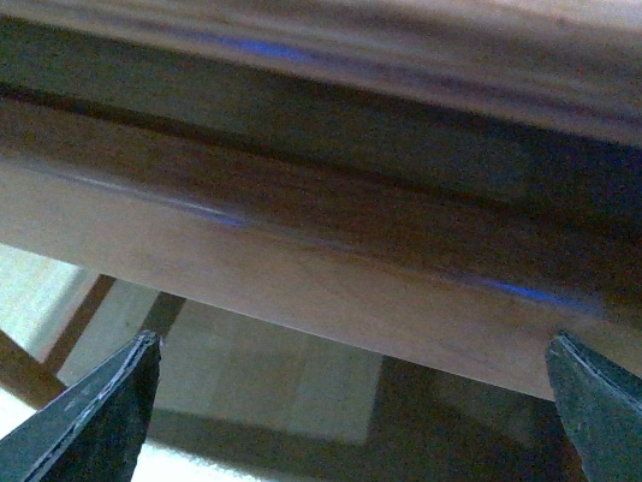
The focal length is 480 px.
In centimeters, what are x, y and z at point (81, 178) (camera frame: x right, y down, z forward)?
(-5.2, -1.4, 10.3)

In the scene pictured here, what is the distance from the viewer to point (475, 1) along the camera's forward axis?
0.057 meters

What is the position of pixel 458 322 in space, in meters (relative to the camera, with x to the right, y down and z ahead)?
(0.030, 0.018, 0.106)

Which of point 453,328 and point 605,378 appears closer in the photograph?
point 605,378

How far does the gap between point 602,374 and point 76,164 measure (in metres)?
0.113

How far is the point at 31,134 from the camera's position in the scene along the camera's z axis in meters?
0.107

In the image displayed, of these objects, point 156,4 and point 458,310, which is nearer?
point 156,4

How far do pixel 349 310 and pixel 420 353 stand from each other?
0.023 m

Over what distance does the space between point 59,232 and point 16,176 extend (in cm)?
2.0

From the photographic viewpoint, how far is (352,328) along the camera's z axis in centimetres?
12.0

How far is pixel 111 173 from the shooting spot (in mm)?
103

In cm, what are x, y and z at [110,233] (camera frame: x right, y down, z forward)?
(-5.2, -0.2, 11.6)

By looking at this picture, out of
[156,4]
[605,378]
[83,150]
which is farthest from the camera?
[83,150]

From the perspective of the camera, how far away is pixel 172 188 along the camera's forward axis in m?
0.101

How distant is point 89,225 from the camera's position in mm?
116

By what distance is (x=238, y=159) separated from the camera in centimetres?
10.5

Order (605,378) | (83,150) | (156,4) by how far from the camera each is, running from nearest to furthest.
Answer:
(156,4) → (605,378) → (83,150)

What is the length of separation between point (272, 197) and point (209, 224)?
0.015 metres

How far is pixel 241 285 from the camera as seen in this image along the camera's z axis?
117 millimetres

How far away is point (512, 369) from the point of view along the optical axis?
11.6 centimetres

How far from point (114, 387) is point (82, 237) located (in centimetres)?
5.6

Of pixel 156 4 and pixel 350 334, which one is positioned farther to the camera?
pixel 350 334
